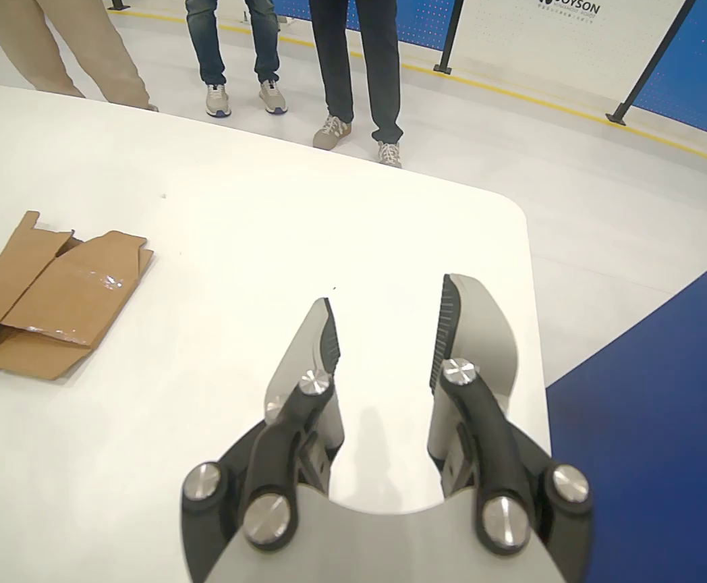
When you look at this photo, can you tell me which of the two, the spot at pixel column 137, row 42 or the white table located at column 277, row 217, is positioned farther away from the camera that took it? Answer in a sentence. Of the two, the spot at pixel column 137, row 42 and the white table located at column 277, row 217, the farther is the spot at pixel column 137, row 42.
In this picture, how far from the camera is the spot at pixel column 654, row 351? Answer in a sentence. Relative to the camera, the spot at pixel column 654, row 351 sits at a depth of 0.300 m.
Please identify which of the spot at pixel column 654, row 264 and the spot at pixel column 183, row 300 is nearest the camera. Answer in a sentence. Of the spot at pixel column 654, row 264 and the spot at pixel column 183, row 300, the camera is closer to the spot at pixel column 183, row 300.
